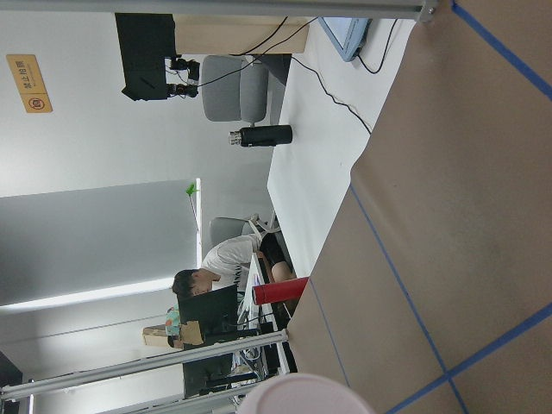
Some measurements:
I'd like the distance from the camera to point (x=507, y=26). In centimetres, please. 43.9
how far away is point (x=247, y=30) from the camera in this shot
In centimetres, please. 116.1
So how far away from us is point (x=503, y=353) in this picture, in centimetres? 49.9
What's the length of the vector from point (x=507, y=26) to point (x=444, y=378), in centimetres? 49.8
